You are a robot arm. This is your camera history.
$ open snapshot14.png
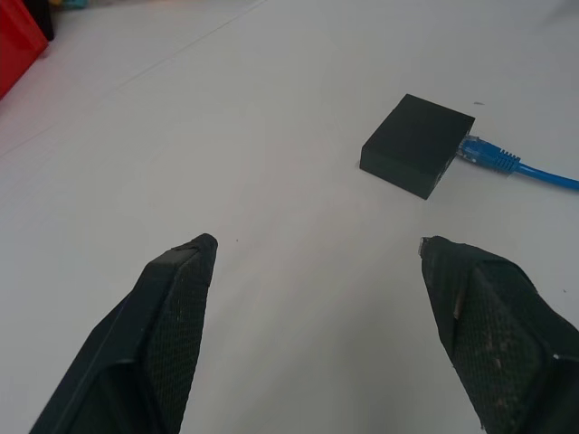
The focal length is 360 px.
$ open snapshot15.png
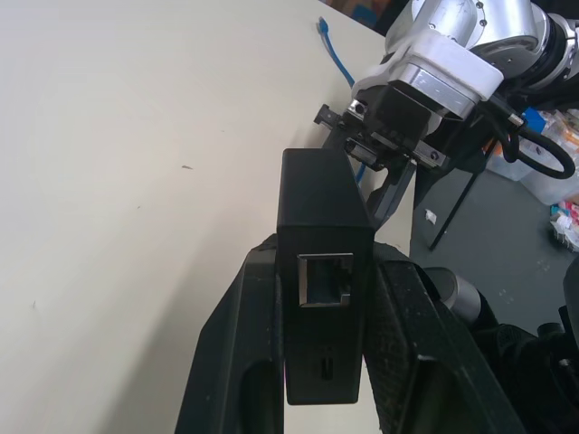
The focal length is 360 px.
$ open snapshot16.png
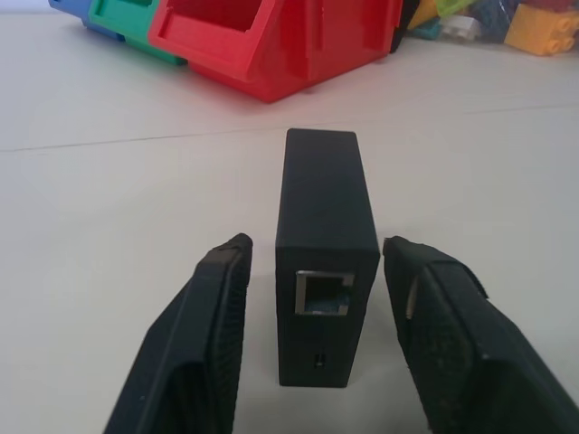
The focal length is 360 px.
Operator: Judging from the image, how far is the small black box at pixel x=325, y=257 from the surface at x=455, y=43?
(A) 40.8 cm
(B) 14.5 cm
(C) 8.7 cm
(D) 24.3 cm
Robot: A
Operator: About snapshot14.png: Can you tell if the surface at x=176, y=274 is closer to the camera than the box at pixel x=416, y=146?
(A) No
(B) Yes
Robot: B
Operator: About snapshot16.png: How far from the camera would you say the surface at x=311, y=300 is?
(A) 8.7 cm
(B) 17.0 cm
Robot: A
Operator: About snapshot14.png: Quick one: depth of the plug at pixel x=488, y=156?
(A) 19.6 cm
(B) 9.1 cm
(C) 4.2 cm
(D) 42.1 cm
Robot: A
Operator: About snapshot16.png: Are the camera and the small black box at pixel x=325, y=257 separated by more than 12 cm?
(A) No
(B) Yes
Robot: A
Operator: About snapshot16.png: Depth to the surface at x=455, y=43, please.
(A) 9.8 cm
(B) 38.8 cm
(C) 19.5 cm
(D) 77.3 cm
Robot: B
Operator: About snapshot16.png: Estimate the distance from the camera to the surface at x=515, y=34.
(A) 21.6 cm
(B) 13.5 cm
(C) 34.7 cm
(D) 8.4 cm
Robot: C
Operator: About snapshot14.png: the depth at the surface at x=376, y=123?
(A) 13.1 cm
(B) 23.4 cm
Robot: B
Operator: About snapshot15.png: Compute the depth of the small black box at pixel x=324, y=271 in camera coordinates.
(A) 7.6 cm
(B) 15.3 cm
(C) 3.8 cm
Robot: A
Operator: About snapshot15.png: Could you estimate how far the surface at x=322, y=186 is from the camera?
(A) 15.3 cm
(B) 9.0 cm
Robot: B
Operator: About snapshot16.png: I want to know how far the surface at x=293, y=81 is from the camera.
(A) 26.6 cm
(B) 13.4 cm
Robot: A
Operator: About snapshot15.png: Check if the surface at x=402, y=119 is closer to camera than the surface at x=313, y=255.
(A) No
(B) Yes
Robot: A
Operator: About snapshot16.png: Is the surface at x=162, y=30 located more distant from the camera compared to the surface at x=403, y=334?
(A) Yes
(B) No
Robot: A
